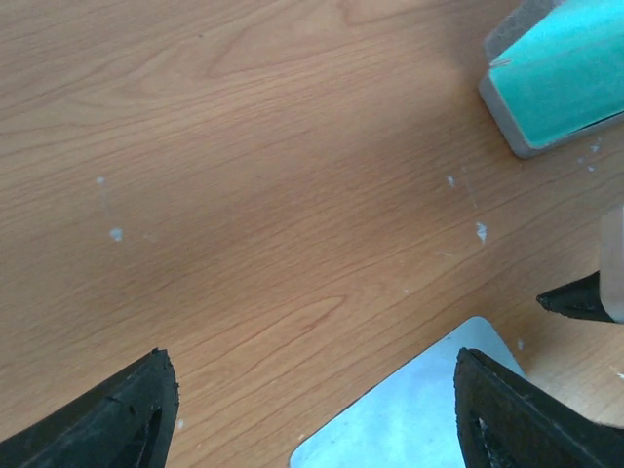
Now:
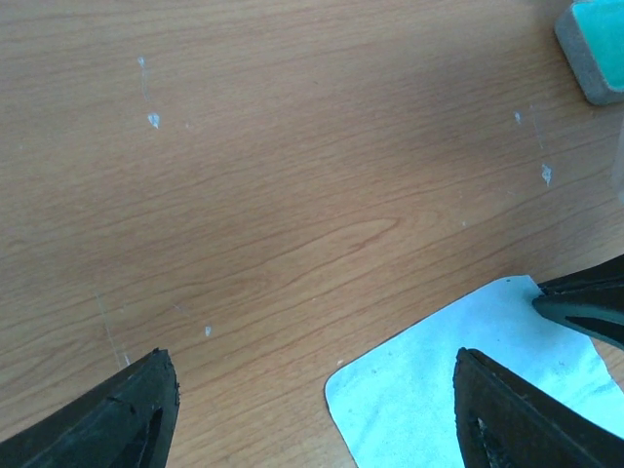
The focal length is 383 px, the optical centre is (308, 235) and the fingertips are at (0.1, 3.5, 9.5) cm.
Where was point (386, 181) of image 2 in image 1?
[331, 262]
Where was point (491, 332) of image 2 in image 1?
[436, 391]
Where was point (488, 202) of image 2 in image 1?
[428, 267]
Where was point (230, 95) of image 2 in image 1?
[183, 200]
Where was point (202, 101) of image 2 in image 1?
[158, 210]
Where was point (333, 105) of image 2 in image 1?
[277, 196]
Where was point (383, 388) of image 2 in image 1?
[342, 456]
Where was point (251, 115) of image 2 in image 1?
[203, 217]
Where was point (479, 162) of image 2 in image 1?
[417, 229]
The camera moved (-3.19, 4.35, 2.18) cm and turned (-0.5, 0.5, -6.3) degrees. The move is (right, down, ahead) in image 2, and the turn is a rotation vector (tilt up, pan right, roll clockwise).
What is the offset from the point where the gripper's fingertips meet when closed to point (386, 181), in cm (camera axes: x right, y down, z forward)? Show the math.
Same point in image 1: (331, 262)
Lens distortion: small
Corrected for the turn = (331, 262) rotated by (0.5, -0.5, 6.3) degrees = (325, 261)
Disparity in y = 261 − 181 = 80 px
Pixels from centre = 261 − 235 = 26 px
Depth = (focal length × move down − pixels from centre × move ahead) ÷ disparity = (383 × 4.35 − 26 × 2.18) ÷ 80 = (1666.05 − 56.68) ÷ 80 = 1609.37 ÷ 80 = 20.1 cm
Right of the camera = (x − centre x) × depth ÷ focal length = (386 − 308) × 20.1 ÷ 383 = 4.1 cm
Down from the camera = (y − centre y) × depth ÷ focal length = (181 − 235) × 20.1 ÷ 383 = -2.8 cm
Offset = (right, down, depth) − fingertips = (4.1, -2.8, 20.1) − (0.1, 3.5, 9.5) = (4.0, -6.3, 10.6) cm
Would the fingertips close on that exact spot? no
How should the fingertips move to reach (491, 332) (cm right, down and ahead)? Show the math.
Same point in image 1: (436, 391)
Lens distortion: small
Corrected for the turn = (436, 391) rotated by (0.5, -0.5, 6.3) degrees = (414, 400)
Disparity in x = 414 − 491 = -77 px
Pixels from centre = 414 − 308 = 106 px
Depth = (focal length × move right − pixels from centre × move ahead) ÷ disparity = (383 × (-3.19) − 106 × 2.18) ÷ (-77) = (-1221.77 − 231.08) ÷ (-77) = -1452.85 ÷ (-77) = 18.9 cm
Right of the camera = (x − centre x) × depth ÷ focal length = (491 − 308) × 18.9 ÷ 383 = 9.0 cm
Down from the camera = (y − centre y) × depth ÷ focal length = (332 − 235) × 18.9 ÷ 383 = 4.8 cm
Offset = (right, down, depth) − fingertips = (9.0, 4.8, 18.9) − (0.1, 3.5, 9.5) = (8.9, 1.3, 9.4) cm
Would the fingertips close on that exact spot? no
